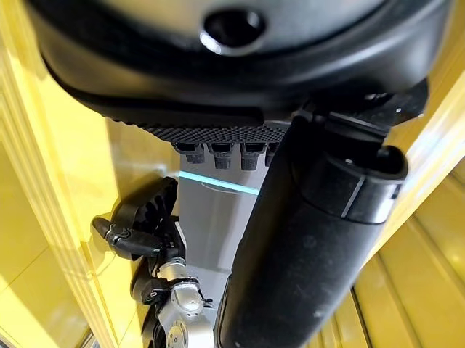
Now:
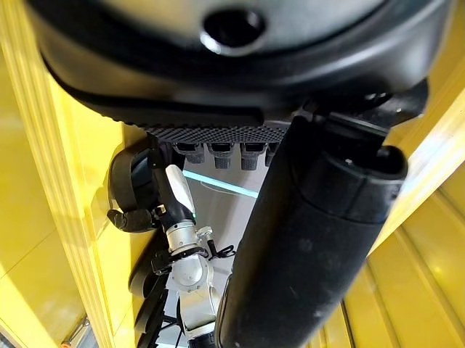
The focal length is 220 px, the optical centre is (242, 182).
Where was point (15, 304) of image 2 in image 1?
[20, 316]
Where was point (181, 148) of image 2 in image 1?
on the gripper
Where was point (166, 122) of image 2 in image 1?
on the gripper
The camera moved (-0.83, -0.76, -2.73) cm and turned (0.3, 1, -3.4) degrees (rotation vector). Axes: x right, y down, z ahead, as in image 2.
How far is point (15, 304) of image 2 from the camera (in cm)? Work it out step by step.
Same point in image 1: (20, 316)
Lens distortion: too large to triangulate
Estimated depth: about 68.4 cm
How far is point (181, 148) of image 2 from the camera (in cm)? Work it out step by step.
Same point in image 1: it moves with the camera, so can't triangulate
Estimated depth: about 15.5 cm
